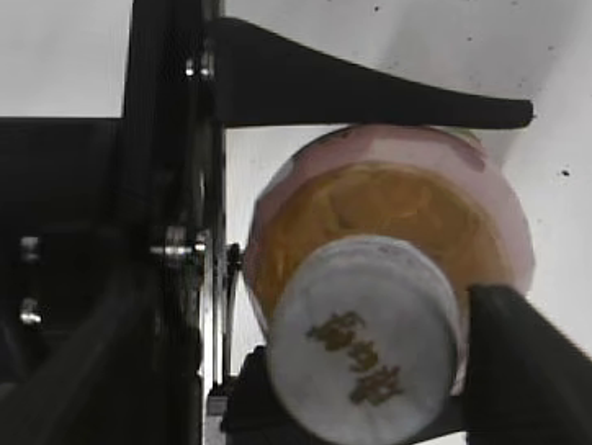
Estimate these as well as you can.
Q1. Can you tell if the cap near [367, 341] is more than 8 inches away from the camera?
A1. Nope.

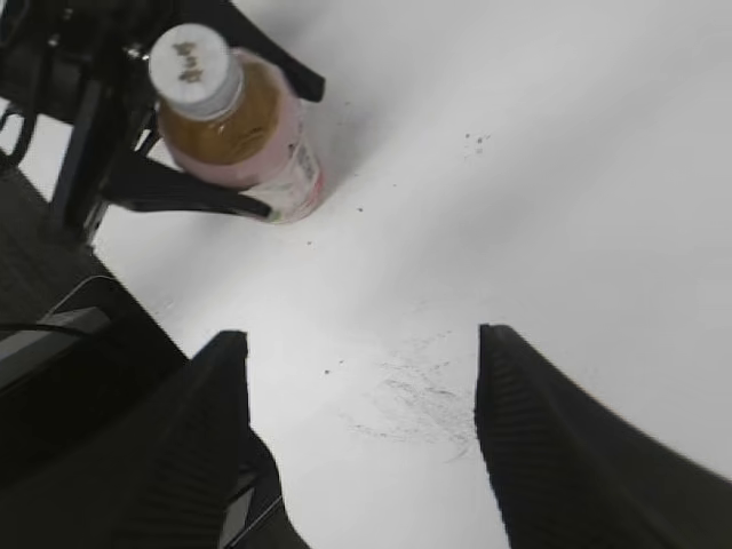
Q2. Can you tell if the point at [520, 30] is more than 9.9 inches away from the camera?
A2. Yep.

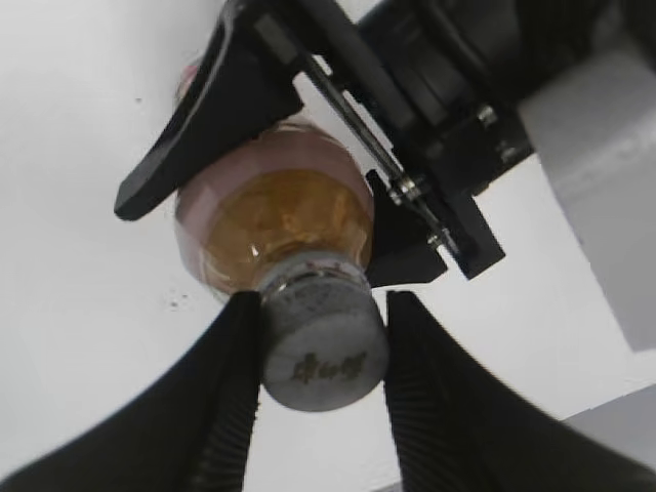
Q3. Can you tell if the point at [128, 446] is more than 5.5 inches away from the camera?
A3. Nope.

